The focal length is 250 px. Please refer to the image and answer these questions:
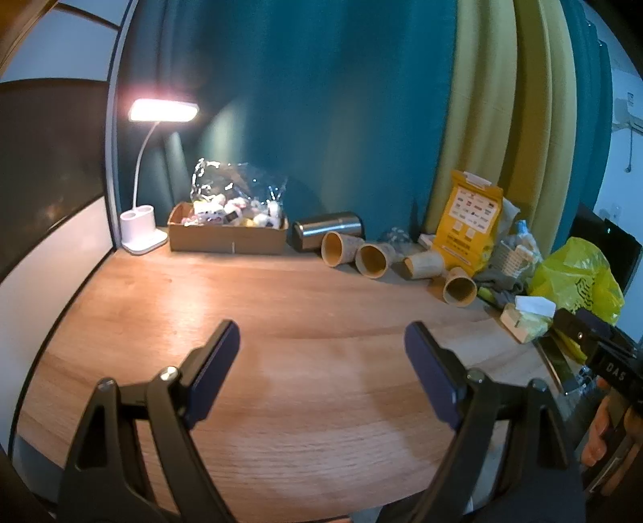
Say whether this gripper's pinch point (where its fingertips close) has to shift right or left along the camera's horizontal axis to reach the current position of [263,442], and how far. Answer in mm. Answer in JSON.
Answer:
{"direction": "left", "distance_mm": 58}

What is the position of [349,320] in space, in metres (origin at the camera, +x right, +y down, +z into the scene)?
(0.048, 0.096, 0.389)

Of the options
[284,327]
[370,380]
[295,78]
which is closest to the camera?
[370,380]

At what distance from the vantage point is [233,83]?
39.3 cm

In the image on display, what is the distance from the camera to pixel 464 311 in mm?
447

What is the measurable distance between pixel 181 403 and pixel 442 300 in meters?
0.514

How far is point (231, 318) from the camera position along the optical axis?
0.342 metres

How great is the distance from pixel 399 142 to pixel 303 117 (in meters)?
0.253

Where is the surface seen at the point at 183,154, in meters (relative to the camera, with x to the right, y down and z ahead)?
(-0.301, -0.232, 0.445)

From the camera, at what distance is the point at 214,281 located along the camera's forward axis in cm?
40.8

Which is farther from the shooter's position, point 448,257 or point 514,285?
point 448,257

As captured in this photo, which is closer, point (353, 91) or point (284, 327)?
point (284, 327)

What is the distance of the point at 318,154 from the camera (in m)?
0.543

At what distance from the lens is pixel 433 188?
0.665 meters

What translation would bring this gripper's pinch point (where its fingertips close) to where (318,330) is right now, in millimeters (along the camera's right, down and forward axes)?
(-2, 69, 226)

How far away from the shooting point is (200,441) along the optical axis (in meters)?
0.174

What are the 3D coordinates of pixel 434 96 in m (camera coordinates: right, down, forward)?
(0.305, -0.438, 0.498)

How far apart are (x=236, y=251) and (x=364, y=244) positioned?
26.9 cm

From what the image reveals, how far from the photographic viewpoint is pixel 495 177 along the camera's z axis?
63.1 cm

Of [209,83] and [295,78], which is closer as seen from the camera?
[209,83]

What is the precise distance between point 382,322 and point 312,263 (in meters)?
0.202

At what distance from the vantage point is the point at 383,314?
1.355ft

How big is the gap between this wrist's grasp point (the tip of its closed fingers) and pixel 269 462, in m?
0.175

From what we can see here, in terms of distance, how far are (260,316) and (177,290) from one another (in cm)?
15.4

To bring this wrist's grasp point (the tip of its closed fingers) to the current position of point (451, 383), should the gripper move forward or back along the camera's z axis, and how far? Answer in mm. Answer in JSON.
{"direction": "back", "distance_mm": 61}

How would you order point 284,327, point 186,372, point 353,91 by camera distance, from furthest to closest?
point 353,91 > point 284,327 > point 186,372

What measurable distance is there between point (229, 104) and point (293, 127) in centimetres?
15.4
